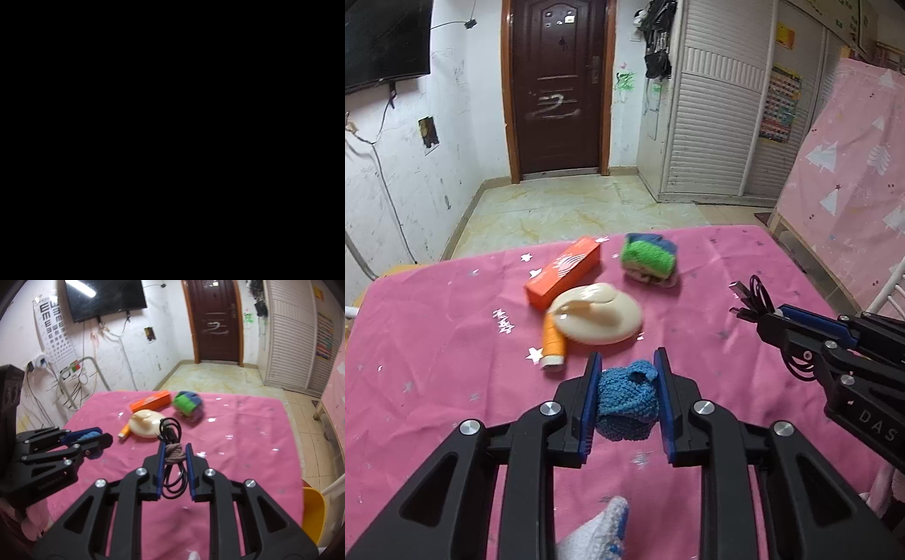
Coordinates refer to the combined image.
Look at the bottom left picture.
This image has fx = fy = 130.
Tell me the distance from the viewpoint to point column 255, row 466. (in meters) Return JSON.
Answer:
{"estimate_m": 0.155}
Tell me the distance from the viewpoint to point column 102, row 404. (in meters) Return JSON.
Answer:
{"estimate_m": 0.349}
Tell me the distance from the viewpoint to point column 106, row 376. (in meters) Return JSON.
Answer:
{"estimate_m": 0.995}
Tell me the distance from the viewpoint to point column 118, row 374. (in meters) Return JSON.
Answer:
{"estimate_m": 1.120}
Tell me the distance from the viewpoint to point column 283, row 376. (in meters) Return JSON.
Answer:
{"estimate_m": 1.288}
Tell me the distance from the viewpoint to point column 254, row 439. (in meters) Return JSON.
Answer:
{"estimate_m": 0.187}
